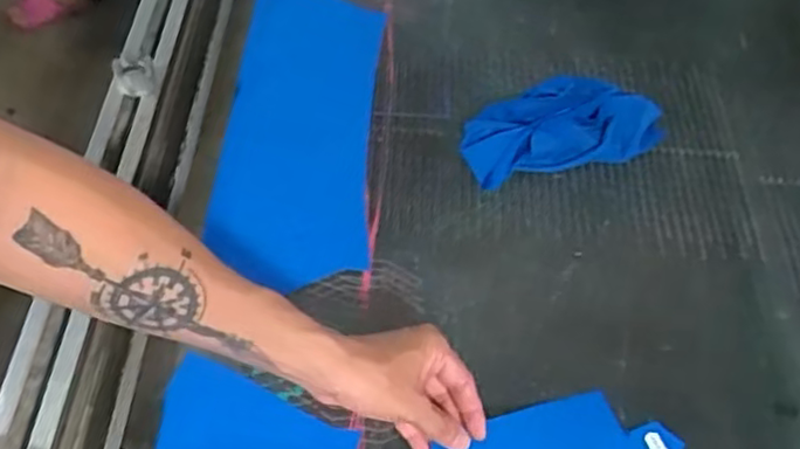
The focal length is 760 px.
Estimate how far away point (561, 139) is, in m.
0.757
